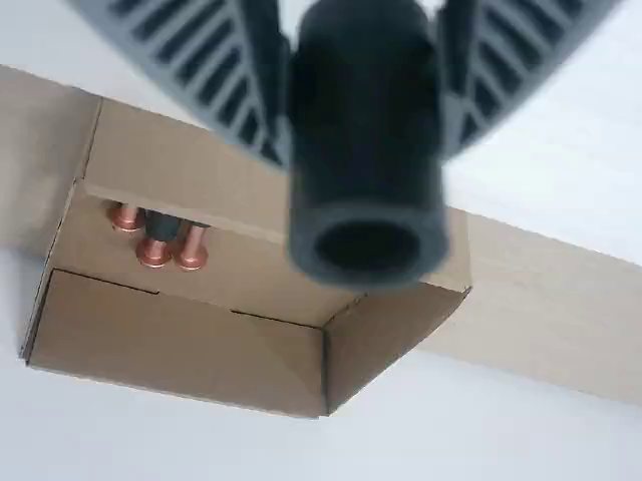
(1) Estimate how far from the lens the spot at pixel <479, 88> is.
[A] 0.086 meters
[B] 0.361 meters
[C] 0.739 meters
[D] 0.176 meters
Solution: [A]
